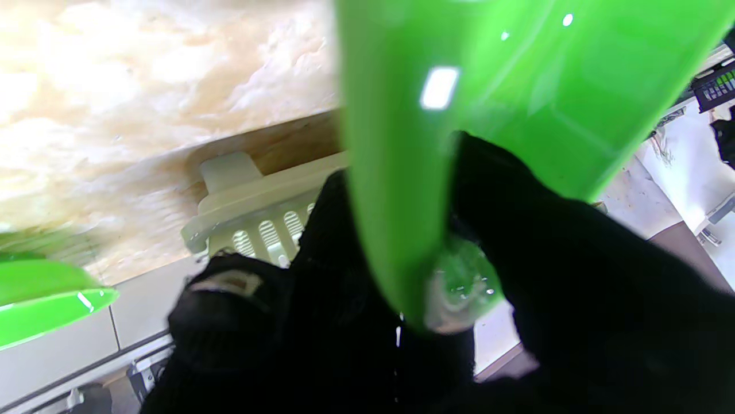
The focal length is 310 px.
[request] Estimate the true distance between the point at (43, 237) and the point at (193, 142). (Unit: centimeters) Answer in JSON.
[reply] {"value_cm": 16.1}
[request] Tell me how far it is between the point at (271, 209) and the point at (274, 118). (Unit: centimeters) Answer in JSON.
[reply] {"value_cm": 7.2}
[request] When you look at this picture and think about how far things are from the camera, which would you say is nearer, the point at (193, 142) or the point at (278, 56)? Answer in JSON.
[reply] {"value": "point at (278, 56)"}
[request] Estimate how far from the lens the point at (271, 209) is. (Unit: centimeters) Answer in JSON.
[reply] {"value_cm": 25.0}
[request] Quick sanity check: the point at (43, 237) more than 40 cm out from the camera? Answer in JSON.
[reply] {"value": false}
[request] Checking: how far is the point at (96, 45) from the point at (278, 56) in centimeters? Answer in JSON.
[reply] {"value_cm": 8.8}
